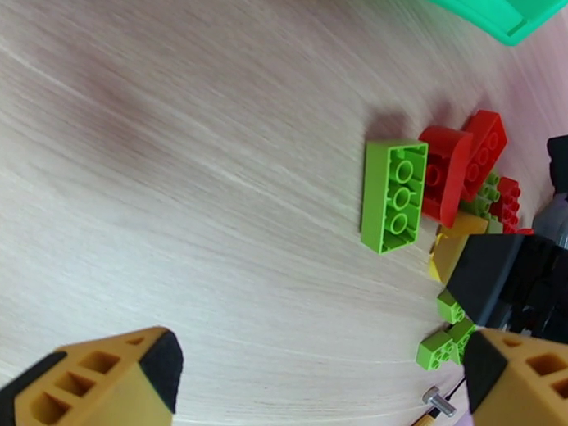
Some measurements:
Tell me which way, left or right, the TCP should go for the green brick near 395,164.
=> right
Still short of the green brick near 395,164 after the jaws advance 5 centimetres straight ahead? Answer yes or no.
=> yes
